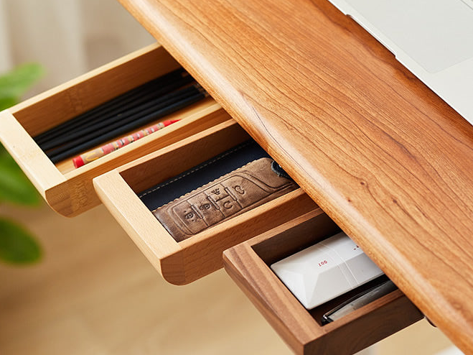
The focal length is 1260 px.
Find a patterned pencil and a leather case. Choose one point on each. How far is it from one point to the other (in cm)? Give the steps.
Patterned pencil: at (118, 144), depth ≈ 103.2 cm
Leather case: at (225, 198), depth ≈ 95.6 cm
Gap in the image plane ≈ 9.6 cm
Depth gap = 103.2 − 95.6 = 7.6 cm
Total distance = √(gap in the image plane² + depth gap²) = √(9.6² + 7.6²) = 12.2 cm
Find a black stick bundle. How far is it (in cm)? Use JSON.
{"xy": [120, 116], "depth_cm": 107.5}
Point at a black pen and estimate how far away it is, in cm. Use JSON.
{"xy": [358, 301], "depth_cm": 90.2}
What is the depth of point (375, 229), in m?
0.847
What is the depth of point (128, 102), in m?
1.083
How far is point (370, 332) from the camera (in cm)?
86.9
